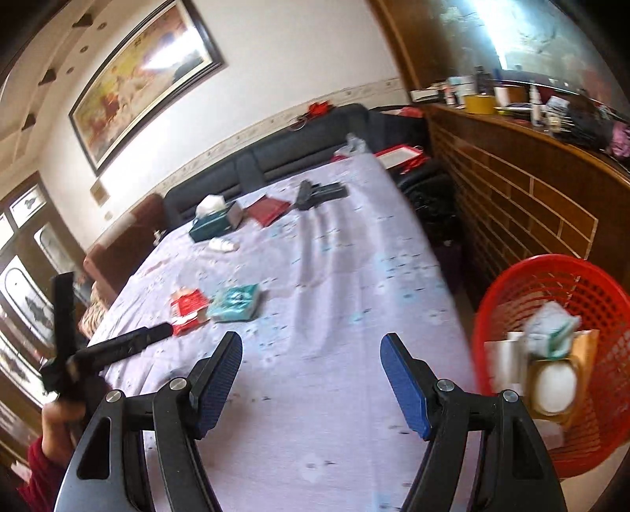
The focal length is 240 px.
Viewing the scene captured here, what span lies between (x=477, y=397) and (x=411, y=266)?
22.3 centimetres

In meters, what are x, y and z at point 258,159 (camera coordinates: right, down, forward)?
(-0.358, -0.773, 1.518)

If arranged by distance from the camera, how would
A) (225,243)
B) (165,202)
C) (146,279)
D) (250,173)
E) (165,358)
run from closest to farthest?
(165,358) < (225,243) < (146,279) < (250,173) < (165,202)

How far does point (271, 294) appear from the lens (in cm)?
34.5

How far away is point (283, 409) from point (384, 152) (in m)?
1.286

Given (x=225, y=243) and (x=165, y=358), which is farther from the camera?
(x=225, y=243)

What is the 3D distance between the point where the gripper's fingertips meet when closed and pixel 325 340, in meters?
0.127

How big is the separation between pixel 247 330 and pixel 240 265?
17.4 cm

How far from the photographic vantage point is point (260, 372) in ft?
0.816

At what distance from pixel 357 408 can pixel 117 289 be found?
1971 mm

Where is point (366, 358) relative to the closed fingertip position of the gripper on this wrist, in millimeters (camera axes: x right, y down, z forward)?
(52, 46, 85)

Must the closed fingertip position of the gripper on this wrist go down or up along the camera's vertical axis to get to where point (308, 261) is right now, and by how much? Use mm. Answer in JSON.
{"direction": "up", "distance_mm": 51}

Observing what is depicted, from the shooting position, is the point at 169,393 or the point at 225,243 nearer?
the point at 169,393

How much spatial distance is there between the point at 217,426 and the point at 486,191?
0.885 m

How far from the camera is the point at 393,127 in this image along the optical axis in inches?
41.56

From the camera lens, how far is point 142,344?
0.662 ft

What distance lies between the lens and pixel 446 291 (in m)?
0.236

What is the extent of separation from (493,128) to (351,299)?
0.613 m

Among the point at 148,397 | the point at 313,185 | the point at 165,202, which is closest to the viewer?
the point at 148,397

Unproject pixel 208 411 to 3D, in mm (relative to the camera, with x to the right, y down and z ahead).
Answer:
(-36, 49, 68)

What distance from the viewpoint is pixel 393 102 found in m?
1.346

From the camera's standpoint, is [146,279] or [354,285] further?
[146,279]

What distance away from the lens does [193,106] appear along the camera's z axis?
1.454 m

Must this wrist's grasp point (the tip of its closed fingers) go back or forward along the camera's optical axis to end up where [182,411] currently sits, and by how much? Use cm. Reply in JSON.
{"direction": "back", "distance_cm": 6.8}

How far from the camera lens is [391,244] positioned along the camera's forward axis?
317 mm

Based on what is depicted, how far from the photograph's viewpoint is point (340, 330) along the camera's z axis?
0.252m

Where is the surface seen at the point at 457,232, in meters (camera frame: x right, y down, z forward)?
(0.645, -0.169, 0.910)
